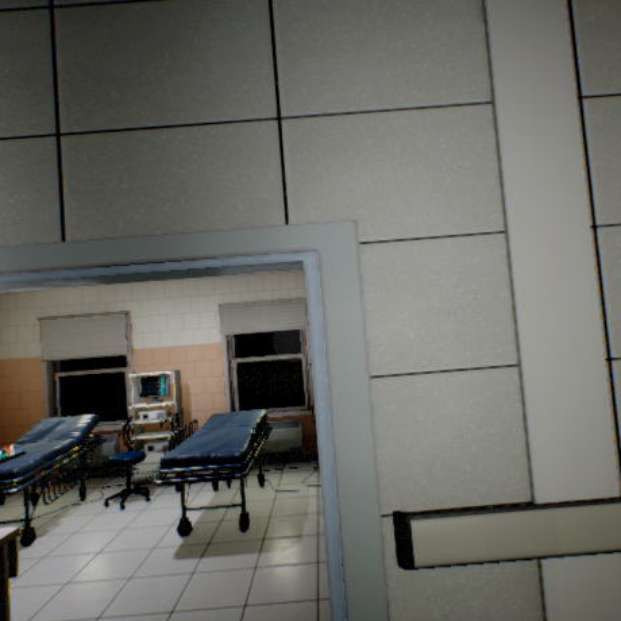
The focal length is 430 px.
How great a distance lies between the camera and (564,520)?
144 cm

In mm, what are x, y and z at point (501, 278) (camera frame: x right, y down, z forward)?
(699, -115, 1561)

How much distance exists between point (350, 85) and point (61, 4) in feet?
3.68

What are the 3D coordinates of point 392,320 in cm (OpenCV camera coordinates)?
(30, 4, 156)

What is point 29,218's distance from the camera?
1.61 m

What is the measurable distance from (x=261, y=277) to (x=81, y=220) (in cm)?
502

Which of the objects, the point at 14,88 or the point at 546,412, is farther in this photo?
the point at 14,88

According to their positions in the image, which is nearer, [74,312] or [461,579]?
[461,579]

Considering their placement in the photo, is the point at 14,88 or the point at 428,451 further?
the point at 14,88

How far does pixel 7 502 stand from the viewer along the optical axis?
5625 mm

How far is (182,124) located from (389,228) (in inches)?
33.6

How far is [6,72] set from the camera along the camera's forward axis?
165 centimetres

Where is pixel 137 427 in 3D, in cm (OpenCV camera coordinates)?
(-238, 162, 600)

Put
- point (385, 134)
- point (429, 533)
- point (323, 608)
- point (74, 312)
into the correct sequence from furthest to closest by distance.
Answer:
point (74, 312) → point (323, 608) → point (385, 134) → point (429, 533)

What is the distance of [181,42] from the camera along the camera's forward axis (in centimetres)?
165

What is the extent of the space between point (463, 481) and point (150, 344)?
19.3 feet

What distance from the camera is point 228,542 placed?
3.93 m

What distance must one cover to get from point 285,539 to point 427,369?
10.0 feet

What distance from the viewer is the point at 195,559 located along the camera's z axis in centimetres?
365

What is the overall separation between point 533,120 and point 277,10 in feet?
3.40

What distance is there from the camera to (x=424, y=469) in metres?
1.52

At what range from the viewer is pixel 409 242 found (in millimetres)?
1577

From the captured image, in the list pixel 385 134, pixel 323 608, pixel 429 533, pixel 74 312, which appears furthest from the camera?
pixel 74 312
